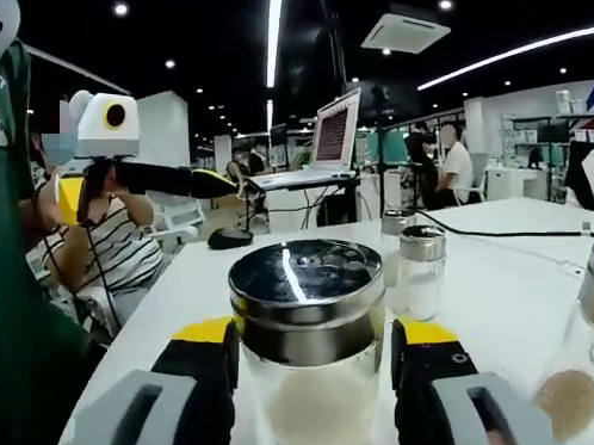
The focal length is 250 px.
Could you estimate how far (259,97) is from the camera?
4.891 meters

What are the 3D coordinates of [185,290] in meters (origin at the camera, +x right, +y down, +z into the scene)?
(-0.158, 0.097, 0.322)

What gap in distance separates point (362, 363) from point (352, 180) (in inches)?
25.03

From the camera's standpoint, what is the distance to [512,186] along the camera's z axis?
223.8 cm

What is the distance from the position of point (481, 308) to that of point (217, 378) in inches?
10.25

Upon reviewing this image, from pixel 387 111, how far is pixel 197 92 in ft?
12.639

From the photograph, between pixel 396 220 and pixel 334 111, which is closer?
pixel 396 220

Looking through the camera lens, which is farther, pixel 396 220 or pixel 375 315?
pixel 396 220

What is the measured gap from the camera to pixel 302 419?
0.295 feet

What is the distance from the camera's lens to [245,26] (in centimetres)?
228.0

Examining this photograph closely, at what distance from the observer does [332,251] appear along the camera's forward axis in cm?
9.9

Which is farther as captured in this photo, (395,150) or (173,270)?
(395,150)

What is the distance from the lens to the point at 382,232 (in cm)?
29.3

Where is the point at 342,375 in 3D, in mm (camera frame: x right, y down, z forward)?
(16, 58, 81)

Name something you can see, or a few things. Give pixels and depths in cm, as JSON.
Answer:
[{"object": "laptop", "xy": [327, 143], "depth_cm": 80.5}, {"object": "seasoning bottle", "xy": [308, 340], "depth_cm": 7.5}, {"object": "white table", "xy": [496, 304], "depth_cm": 19.7}]

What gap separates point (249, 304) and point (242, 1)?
112.75 inches

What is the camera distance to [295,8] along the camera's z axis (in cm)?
200.9

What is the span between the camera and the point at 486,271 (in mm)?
270
